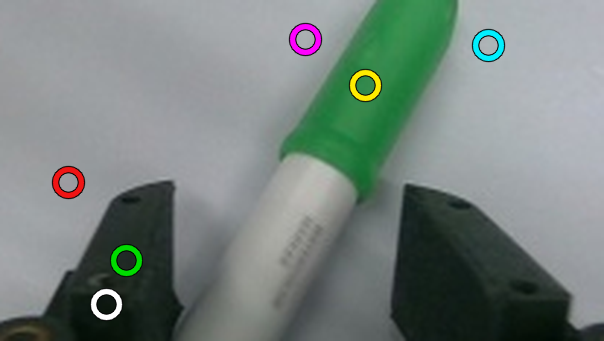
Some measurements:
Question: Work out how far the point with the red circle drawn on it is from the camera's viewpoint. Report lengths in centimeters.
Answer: 11.2 centimetres.

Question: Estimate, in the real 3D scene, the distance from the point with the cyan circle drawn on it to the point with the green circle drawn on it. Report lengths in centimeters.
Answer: 9.6 centimetres.

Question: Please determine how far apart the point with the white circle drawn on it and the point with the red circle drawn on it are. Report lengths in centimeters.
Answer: 5.6 centimetres.

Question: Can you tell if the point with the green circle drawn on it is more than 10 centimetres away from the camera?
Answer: Nope.

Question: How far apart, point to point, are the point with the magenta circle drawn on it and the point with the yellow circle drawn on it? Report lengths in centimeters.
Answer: 2.2 centimetres.

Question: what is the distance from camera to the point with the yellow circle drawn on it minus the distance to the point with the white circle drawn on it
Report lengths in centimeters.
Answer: 5.2 centimetres.

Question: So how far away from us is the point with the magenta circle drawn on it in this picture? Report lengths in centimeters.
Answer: 13.0 centimetres.

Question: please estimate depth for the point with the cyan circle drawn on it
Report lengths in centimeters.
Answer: 13.6 centimetres.

